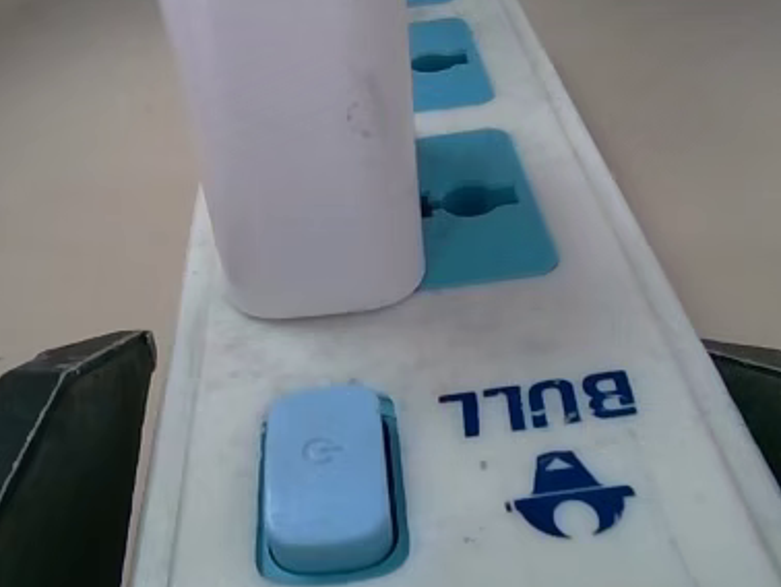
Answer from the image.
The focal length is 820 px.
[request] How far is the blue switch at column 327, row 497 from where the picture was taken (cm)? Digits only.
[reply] 7.0
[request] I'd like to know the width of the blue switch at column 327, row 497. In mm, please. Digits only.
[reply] 11
